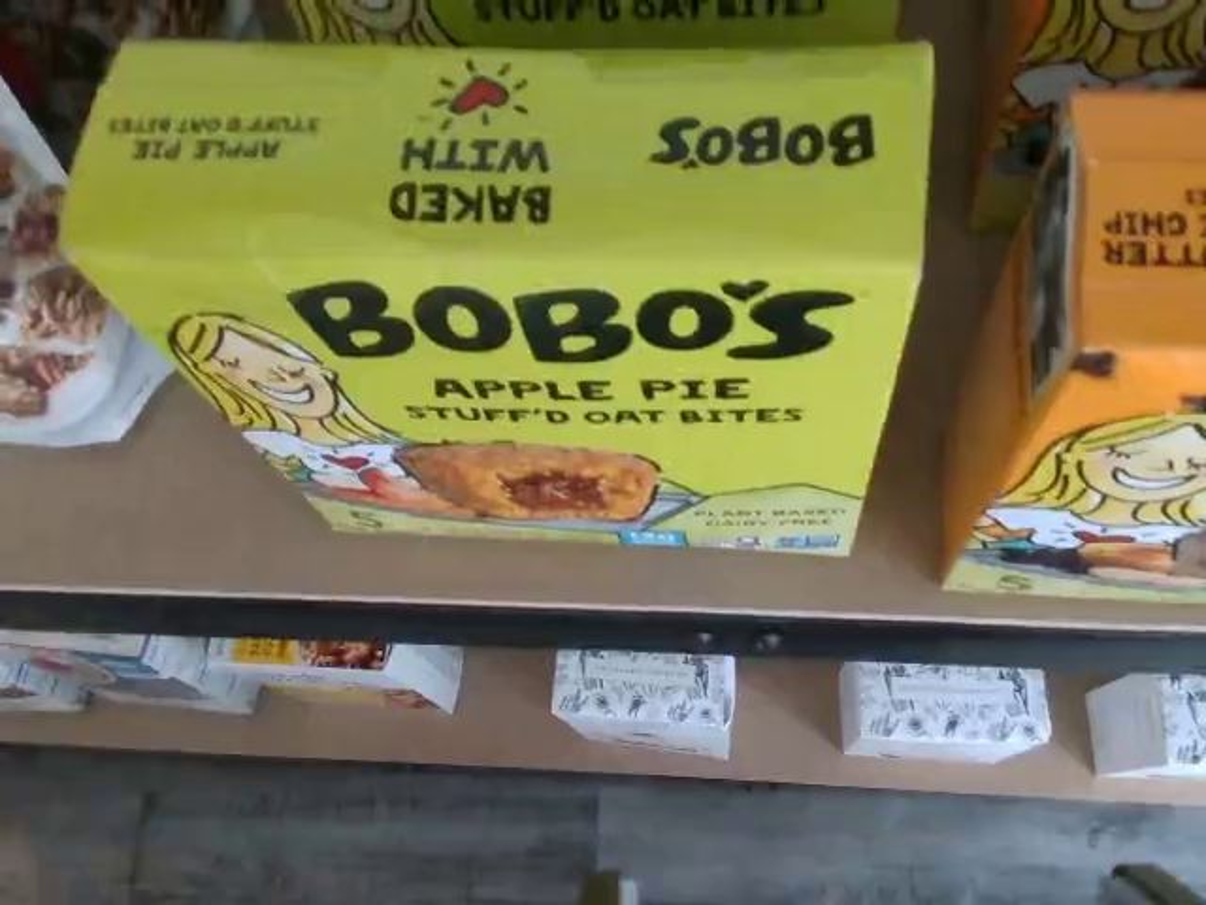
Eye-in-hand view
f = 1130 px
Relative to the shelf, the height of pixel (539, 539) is 0.000 m.
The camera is 0.325 m above the shelf.
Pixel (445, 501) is 0.037 m above the shelf.
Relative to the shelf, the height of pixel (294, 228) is 0.153 m.
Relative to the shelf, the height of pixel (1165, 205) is 0.150 m.
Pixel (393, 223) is 0.153 m above the shelf.
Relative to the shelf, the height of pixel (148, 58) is 0.153 m.
